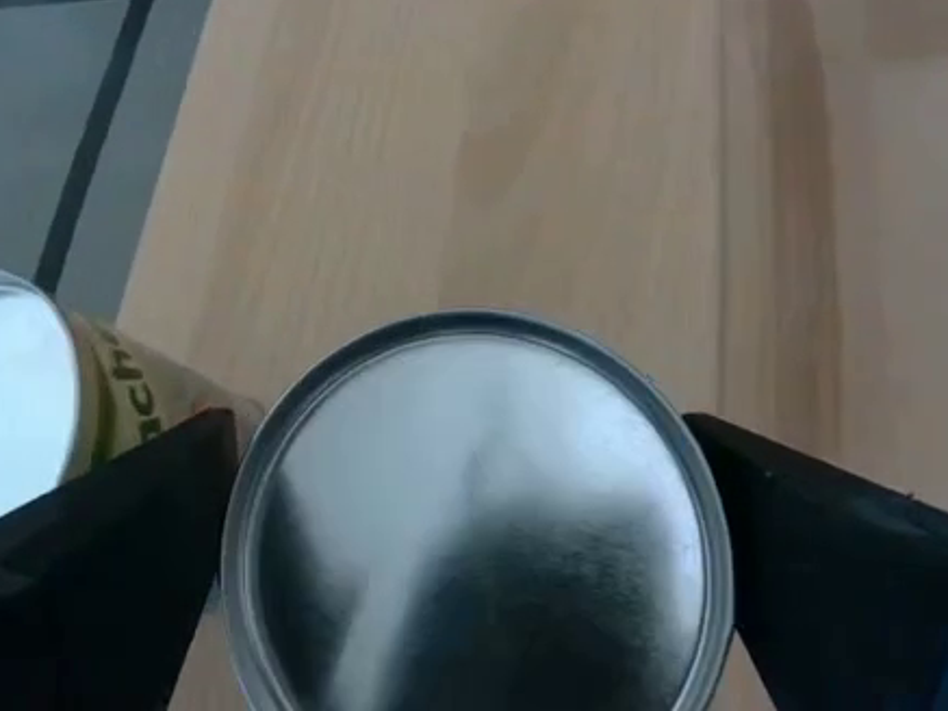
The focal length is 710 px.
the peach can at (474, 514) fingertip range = 1.6 centimeters.
